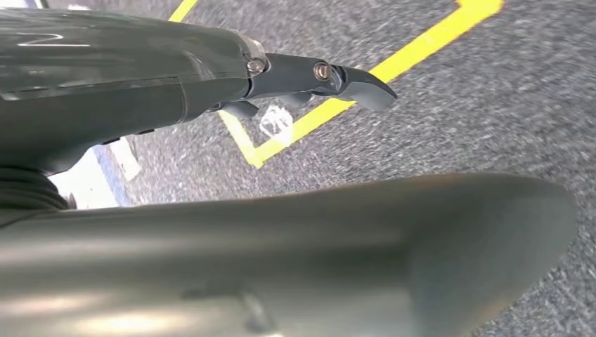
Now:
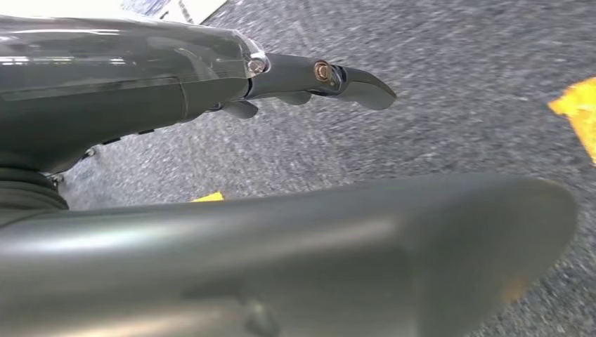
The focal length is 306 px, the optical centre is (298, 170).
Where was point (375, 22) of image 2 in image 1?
[420, 87]
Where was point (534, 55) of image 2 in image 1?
[593, 146]
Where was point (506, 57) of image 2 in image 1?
[560, 144]
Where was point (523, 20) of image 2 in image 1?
[583, 110]
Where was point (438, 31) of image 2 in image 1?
[486, 106]
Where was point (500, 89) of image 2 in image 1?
[551, 175]
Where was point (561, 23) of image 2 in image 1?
out of view
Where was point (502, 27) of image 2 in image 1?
[558, 113]
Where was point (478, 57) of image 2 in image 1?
[529, 139]
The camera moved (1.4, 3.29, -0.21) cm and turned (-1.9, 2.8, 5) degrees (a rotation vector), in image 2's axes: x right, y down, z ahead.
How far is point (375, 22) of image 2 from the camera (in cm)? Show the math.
In image 1: (420, 87)
Lens distortion: small
With the camera's turn undone = (420, 87) rotated by (1.9, -2.8, -5) degrees = (396, 68)
Disparity in y = 68 - 22 = 46 px
Pixels from centre = 68 - 170 = -102 px
Depth = (focal length * move down - pixels from centre * move ahead) / disparity = (306 * 3.29 - (-102) * (-0.21)) / 46 = (1006.74 - 21.42) / 46 = 985.32 / 46 = 21.4 cm
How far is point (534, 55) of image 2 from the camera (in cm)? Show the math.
In image 1: (593, 146)
Lens distortion: small
With the camera's turn undone = (593, 146) rotated by (1.9, -2.8, -5) degrees = (563, 113)
Disparity in y = 113 - 55 = 58 px
Pixels from centre = 113 - 170 = -57 px
Depth = (focal length * move down - pixels from centre * move ahead) / disparity = (306 * 3.29 - (-57) * (-0.21)) / 58 = (1006.74 - 11.97) / 58 = 994.77 / 58 = 17.2 cm
